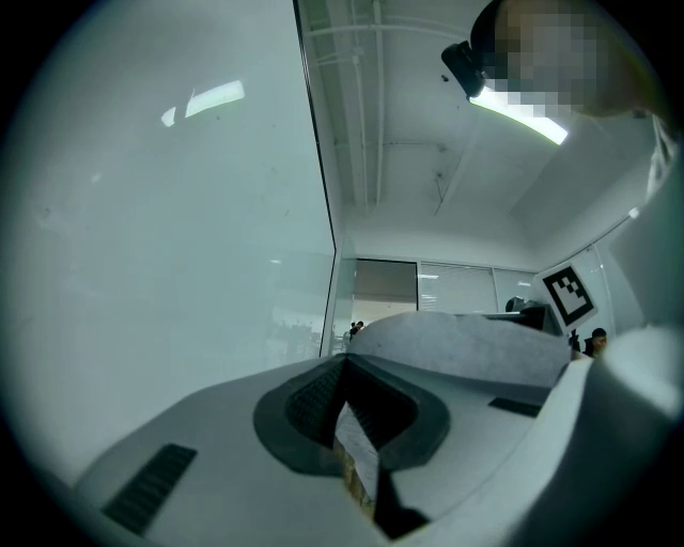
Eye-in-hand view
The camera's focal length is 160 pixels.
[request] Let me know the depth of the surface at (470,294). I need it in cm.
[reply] It's roughly 204.0 centimetres from the lens.
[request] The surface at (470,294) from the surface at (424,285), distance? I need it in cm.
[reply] Roughly 75.6 centimetres in a straight line.
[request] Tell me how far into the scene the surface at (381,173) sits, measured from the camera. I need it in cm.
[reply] 216.0 centimetres or so.
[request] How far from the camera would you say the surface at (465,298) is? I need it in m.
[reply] Maybe 2.035 metres.
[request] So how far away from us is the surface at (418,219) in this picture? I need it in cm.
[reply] About 255.5 centimetres from the camera.
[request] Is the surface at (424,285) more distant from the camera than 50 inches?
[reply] Yes
